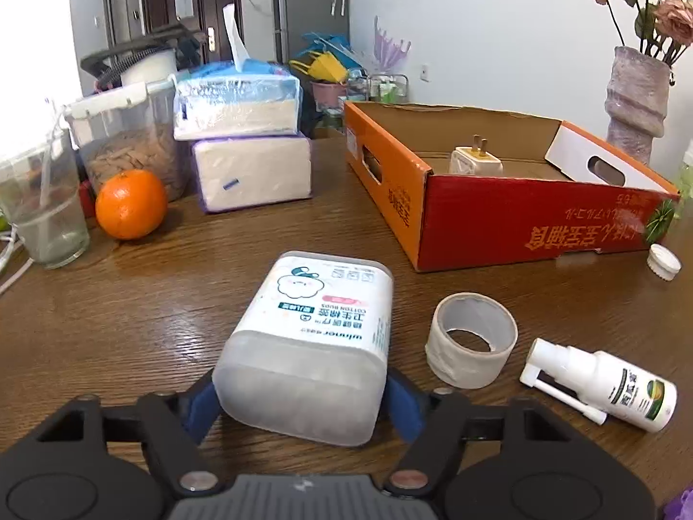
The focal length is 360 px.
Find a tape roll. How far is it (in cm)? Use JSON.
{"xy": [455, 364], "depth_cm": 15.2}
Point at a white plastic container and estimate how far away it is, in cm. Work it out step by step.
Position in the image: (303, 362)
Endpoints: (234, 330), (387, 359)
Span in the image = √((387 − 234)² + (359 − 330)²) = 156 px
Real span ≈ 5.6 cm
Distance = focal length × real span ÷ span in the image = 360 × 5.6 ÷ 156 = 12.9 cm
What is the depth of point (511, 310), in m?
0.197
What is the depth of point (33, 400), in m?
0.157
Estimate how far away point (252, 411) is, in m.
0.127
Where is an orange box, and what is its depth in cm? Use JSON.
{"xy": [565, 192], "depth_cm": 19.1}
